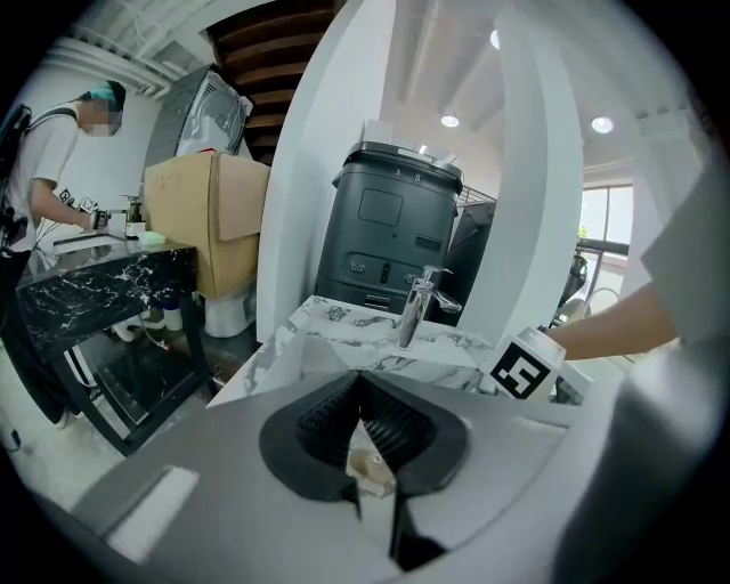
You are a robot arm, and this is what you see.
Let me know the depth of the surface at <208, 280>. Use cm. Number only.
47.0
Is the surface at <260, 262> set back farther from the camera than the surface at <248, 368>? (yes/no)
yes
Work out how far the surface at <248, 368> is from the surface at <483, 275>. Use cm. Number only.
72.8
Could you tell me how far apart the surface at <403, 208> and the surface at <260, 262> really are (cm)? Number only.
60.8
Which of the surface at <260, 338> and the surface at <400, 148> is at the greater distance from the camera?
surface at <260, 338>
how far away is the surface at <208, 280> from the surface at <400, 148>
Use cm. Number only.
81.6
